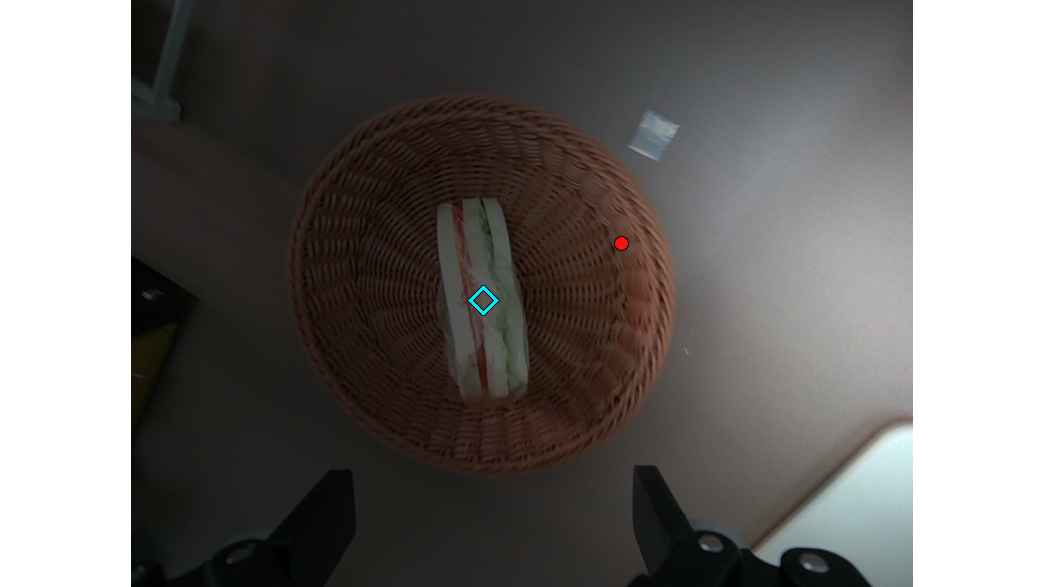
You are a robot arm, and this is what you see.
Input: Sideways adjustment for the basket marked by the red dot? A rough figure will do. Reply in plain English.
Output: The lateral offset of the basket marked by the red dot from the gripper fingertips is 9 cm right.
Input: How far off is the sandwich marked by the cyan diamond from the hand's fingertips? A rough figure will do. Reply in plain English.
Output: The straight-line distance between the gripper tips and the sandwich marked by the cyan diamond is 16 cm.
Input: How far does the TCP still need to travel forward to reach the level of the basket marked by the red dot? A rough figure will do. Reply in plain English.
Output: The axial distance from the jaws to the basket marked by the red dot is 21 cm.
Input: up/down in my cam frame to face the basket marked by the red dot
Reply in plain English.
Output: To be aimed dead at the basket marked by the red dot, I should move in my camera view up.
